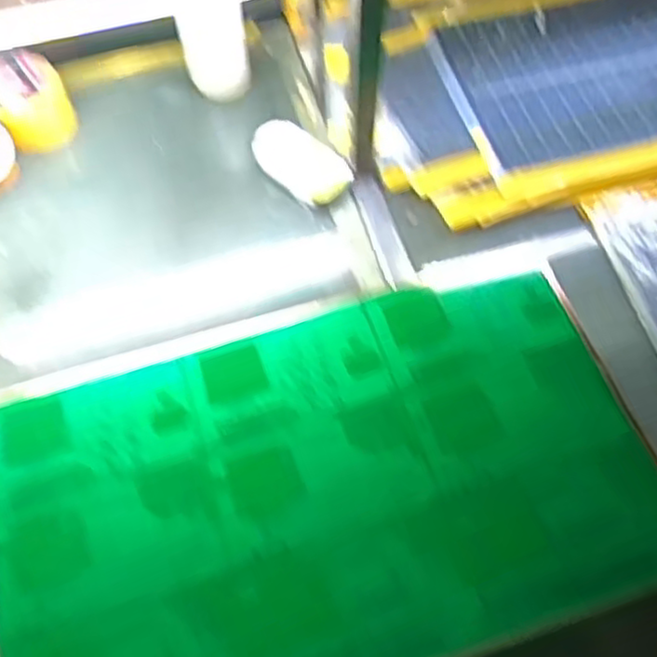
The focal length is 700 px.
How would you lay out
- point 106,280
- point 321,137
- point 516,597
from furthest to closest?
point 321,137
point 106,280
point 516,597

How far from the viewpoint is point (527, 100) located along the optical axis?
87.6 cm

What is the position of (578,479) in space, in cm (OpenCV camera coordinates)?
(23.1, 14.0, 64.1)

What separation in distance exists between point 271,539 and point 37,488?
22.5 cm

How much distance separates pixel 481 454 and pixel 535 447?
0.167ft

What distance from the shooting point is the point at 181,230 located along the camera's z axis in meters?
0.786

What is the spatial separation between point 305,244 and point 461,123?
25.1cm

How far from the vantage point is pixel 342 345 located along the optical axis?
72.4cm

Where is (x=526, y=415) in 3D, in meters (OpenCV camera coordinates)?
(0.193, 0.085, 0.679)

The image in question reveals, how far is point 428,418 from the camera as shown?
68.7 cm

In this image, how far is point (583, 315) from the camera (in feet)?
2.498

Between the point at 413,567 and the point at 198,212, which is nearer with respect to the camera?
the point at 413,567

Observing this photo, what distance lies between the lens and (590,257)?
2.555 feet

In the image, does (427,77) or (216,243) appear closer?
(216,243)

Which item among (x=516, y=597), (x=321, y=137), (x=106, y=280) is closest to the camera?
(x=516, y=597)

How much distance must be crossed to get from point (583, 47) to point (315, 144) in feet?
1.265

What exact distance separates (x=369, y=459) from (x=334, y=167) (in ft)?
1.126

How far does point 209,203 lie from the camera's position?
31.66 inches

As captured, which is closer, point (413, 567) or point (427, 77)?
point (413, 567)

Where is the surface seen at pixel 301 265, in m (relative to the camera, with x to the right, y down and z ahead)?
(-0.030, -0.069, 0.761)

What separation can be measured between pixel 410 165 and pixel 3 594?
1.987 feet

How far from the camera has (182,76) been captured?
91.1cm

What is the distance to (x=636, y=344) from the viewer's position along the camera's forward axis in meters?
0.747
